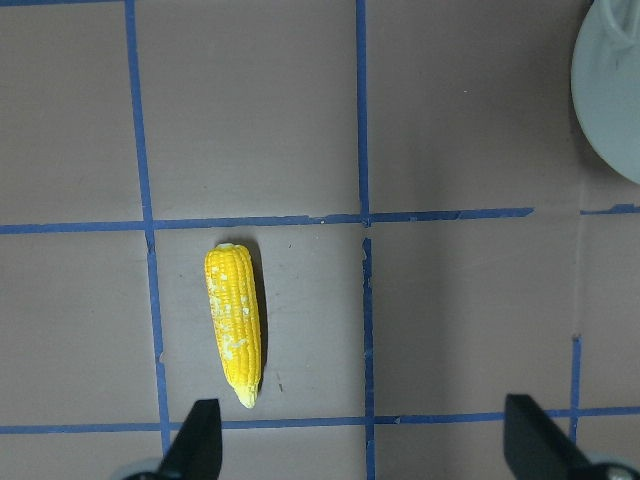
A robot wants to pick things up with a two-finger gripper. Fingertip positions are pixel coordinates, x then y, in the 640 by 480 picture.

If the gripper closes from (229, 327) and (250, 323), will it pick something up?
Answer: No

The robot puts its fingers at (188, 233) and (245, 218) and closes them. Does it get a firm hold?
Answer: No

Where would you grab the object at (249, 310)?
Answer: [[209, 328], [270, 322]]

